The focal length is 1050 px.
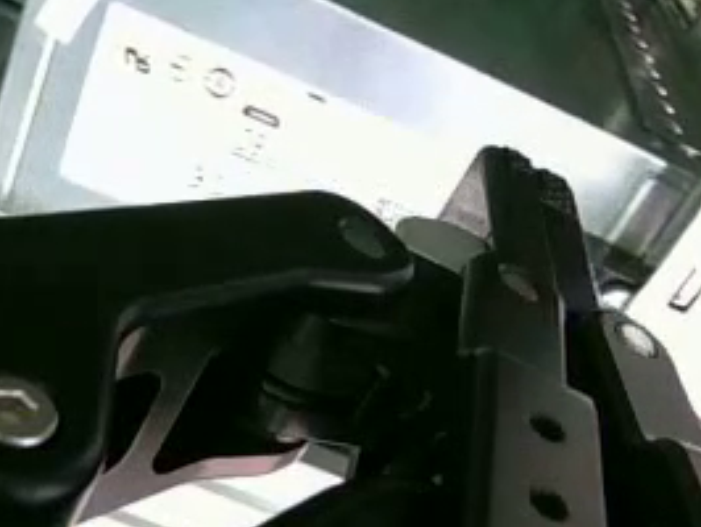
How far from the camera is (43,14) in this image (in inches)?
8.36

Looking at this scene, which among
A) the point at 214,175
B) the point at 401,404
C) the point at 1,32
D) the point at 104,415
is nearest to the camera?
the point at 104,415

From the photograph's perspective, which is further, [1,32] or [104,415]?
[1,32]

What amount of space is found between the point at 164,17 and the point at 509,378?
13.8 cm

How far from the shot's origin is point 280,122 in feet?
0.72

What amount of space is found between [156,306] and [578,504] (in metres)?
0.04

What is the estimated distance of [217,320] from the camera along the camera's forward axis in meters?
0.10

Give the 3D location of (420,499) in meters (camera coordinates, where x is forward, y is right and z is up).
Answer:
(0.088, 0.006, -0.020)

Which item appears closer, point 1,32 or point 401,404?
point 401,404

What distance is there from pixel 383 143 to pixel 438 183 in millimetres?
15

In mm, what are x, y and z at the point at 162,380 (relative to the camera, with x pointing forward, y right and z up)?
(99, -18, -11)

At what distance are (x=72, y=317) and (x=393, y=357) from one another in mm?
39

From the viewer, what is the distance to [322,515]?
0.08 metres

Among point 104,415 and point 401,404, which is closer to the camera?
point 104,415

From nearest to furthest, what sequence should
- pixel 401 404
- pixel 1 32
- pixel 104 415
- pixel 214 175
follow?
pixel 104 415 < pixel 401 404 < pixel 214 175 < pixel 1 32

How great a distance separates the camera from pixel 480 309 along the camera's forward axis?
111mm

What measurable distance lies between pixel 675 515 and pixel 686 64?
21.1cm

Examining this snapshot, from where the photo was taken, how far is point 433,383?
10.9 centimetres

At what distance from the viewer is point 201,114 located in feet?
0.72

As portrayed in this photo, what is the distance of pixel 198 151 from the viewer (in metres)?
0.23

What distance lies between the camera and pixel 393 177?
0.730 feet

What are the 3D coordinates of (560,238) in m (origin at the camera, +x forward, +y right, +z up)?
(0.141, 0.029, 0.003)
